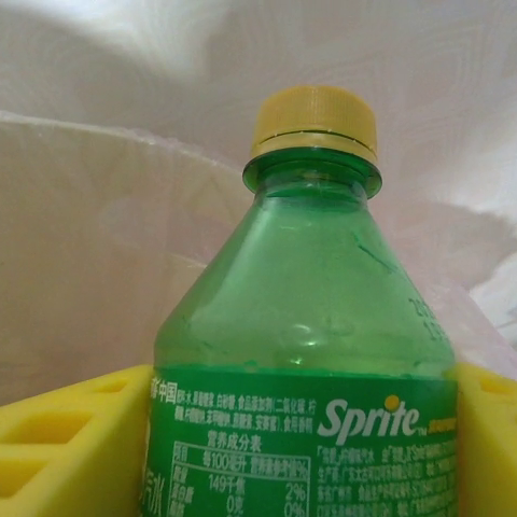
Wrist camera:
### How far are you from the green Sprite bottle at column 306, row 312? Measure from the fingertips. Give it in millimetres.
30 millimetres

